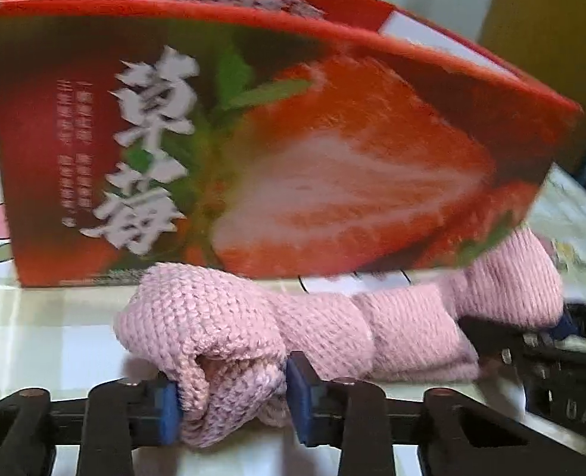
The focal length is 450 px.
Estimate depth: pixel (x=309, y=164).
Pixel (x=309, y=164) sits about 187 millimetres away.
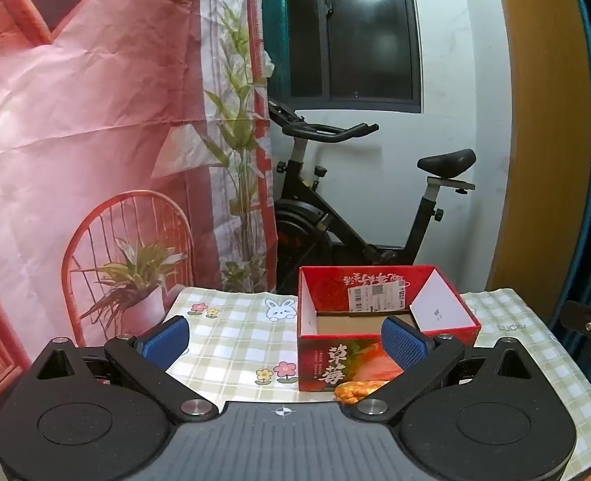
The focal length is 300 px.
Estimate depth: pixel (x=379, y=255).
Pixel (x=379, y=255) sits about 1068 millimetres away.
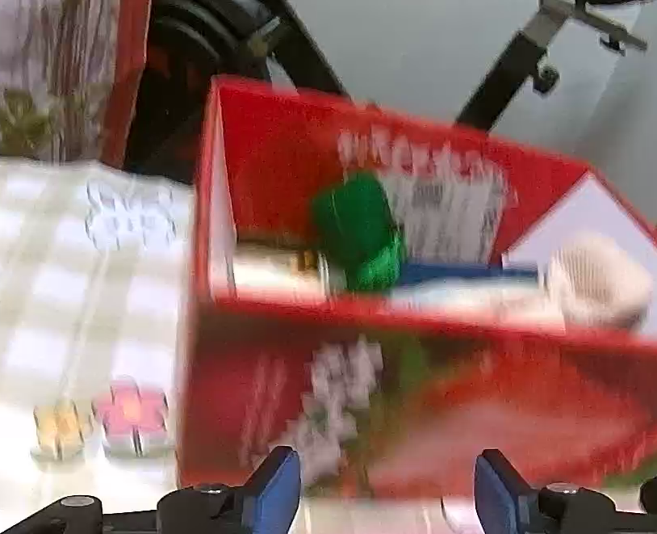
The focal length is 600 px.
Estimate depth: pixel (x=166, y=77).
Pixel (x=166, y=77) sits about 1068 millimetres away.
